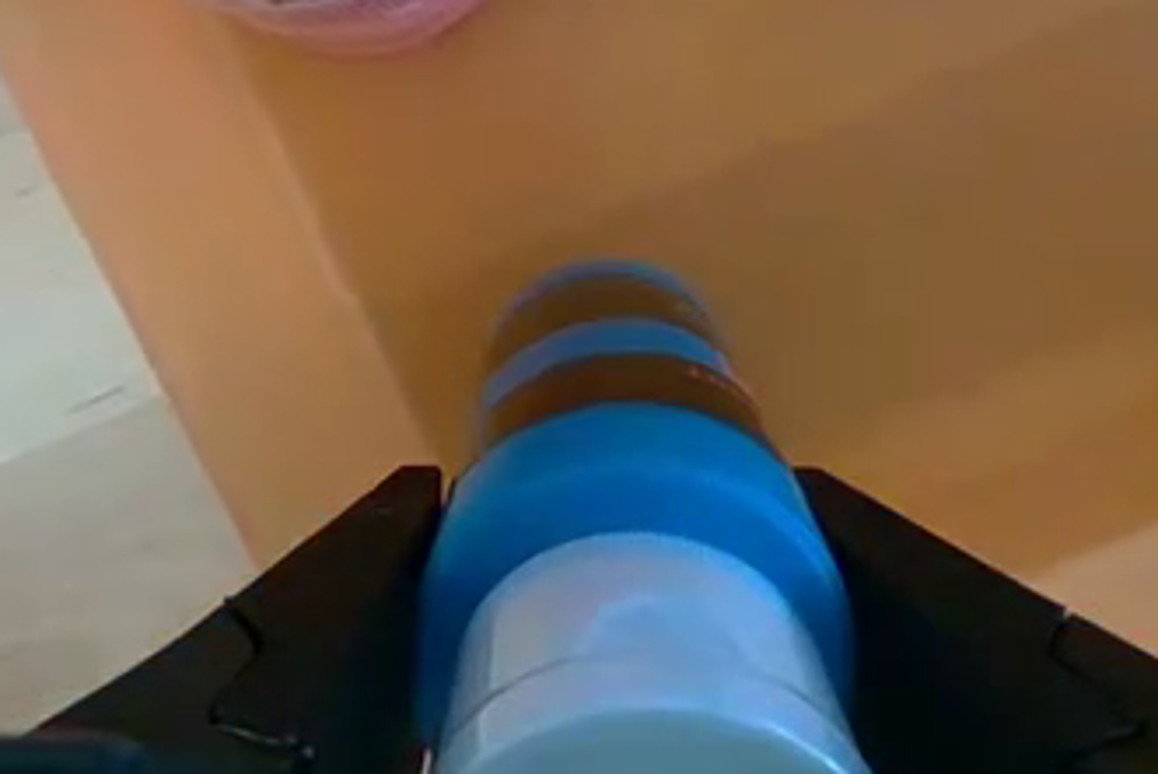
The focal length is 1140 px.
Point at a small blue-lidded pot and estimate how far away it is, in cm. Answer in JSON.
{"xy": [627, 625], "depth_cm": 6.7}
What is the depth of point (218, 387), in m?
0.178
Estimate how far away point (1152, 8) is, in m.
0.166
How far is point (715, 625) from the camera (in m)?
0.068
